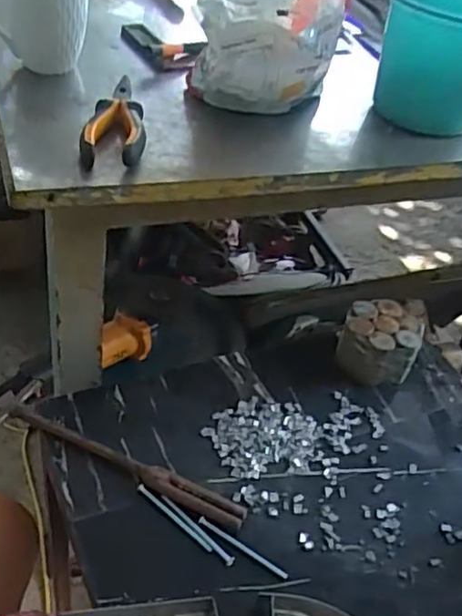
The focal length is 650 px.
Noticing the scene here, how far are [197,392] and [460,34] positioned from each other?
399 millimetres

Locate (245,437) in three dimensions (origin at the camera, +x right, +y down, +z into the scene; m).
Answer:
(0.012, 0.114, 0.568)

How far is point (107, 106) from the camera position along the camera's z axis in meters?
0.587

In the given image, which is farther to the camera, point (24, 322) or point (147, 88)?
point (24, 322)

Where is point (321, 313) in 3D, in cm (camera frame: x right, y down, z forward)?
(14.2, 1.2, 107.1)

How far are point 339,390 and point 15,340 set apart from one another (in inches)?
39.10

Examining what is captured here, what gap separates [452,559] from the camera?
0.518 m

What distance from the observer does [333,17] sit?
0.591m

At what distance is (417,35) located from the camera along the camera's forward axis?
65.6 cm

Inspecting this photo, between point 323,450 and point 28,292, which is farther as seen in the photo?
point 28,292

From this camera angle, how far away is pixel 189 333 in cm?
99.5

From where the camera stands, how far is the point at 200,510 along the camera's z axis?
19.87 inches

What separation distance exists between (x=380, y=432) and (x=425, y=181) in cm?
24.4

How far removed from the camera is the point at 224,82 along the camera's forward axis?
2.005 ft

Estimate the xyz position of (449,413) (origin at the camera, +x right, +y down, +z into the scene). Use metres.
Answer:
(0.205, 0.101, 0.637)

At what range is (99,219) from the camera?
603 mm

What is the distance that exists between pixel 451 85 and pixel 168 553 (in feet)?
1.652

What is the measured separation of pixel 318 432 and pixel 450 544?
0.137m

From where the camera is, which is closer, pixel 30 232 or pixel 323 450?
pixel 323 450

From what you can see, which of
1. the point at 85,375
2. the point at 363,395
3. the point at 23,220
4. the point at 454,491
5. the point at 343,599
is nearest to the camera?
the point at 343,599

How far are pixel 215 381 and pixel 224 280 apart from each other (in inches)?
29.15

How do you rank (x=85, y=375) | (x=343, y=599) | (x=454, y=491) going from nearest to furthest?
(x=343, y=599), (x=454, y=491), (x=85, y=375)

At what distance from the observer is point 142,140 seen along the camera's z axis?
0.561 m
